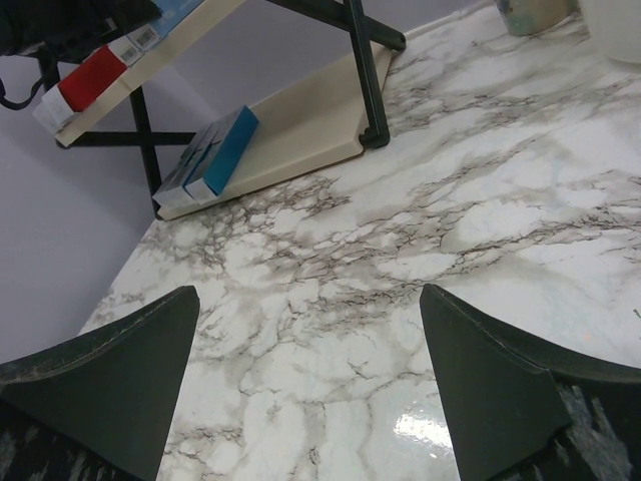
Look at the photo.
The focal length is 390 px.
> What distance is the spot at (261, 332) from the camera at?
41.2 centimetres
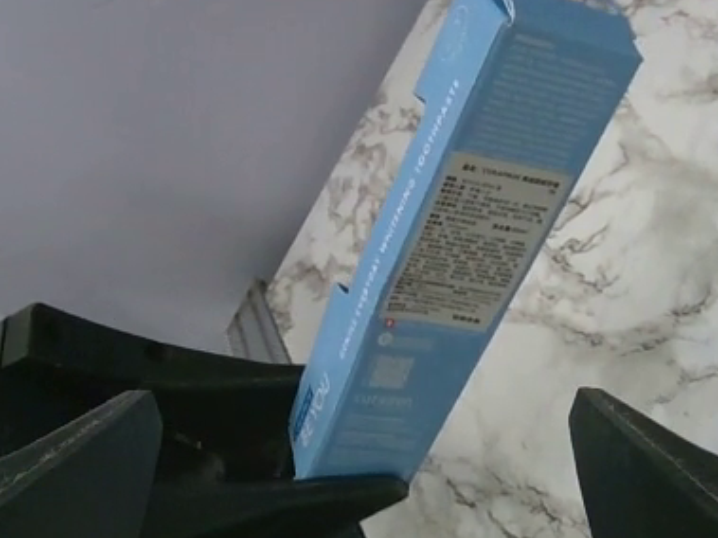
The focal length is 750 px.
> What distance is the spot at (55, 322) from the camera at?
23.4 centimetres
